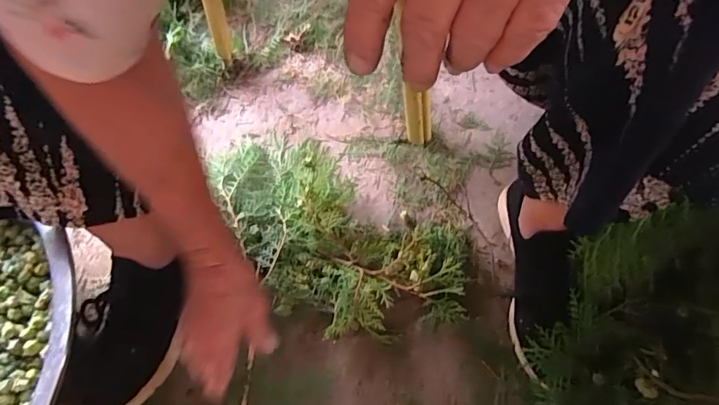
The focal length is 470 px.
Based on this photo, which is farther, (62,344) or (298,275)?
(298,275)

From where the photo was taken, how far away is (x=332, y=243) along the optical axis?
53.6 cm

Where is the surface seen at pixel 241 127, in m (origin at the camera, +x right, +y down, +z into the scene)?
(-0.165, -0.105, 0.660)

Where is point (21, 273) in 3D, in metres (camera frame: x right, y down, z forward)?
(-0.372, 0.078, 0.519)

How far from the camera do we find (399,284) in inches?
20.69

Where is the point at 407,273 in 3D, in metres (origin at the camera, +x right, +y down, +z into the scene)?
(0.054, 0.080, 0.531)

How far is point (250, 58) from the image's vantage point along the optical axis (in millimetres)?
703

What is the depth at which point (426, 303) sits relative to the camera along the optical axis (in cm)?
52.6

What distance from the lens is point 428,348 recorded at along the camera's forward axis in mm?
519

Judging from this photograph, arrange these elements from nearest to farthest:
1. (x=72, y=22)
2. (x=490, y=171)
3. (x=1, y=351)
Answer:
(x=72, y=22) → (x=1, y=351) → (x=490, y=171)

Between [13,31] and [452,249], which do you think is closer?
[13,31]

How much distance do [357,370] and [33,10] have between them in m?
0.427

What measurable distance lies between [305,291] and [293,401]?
0.115 m

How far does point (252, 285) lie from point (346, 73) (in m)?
0.399

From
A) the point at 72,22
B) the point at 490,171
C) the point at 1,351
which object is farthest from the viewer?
the point at 490,171

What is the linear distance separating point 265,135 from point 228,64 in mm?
131

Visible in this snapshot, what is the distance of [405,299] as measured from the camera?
533mm

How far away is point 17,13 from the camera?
22.6 cm

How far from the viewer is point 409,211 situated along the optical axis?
58.9 centimetres

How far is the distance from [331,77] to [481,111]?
0.222m

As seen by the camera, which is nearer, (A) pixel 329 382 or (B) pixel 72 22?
(B) pixel 72 22

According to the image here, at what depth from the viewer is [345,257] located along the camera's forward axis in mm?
548

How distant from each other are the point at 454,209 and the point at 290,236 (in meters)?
0.203
